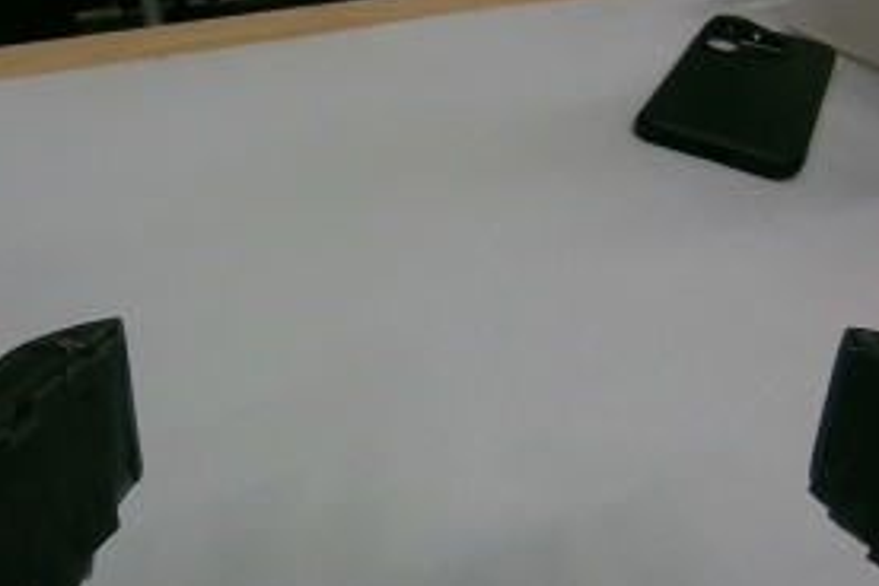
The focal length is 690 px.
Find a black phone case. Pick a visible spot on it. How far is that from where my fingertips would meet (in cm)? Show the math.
Where the fingertips would meet: pixel (474, 365), depth ~ 11.2 cm
Black phone case: pixel (737, 97), depth ~ 34.3 cm
Ahead = object depth - fingertip depth = 34.3 - 11.2 = 23.1 cm
Right of the fingertips ~ 15.4 cm
Down from the fingertips ~ -12.0 cm
Straight-line distance = sqrt(ahead**2 + right**2 + down**2) = sqrt(23.1**2 + 15.4**2 + (-12.0)**2) = 30.2 cm
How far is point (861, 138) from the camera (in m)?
0.339
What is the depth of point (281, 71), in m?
0.359
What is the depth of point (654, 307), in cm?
24.1
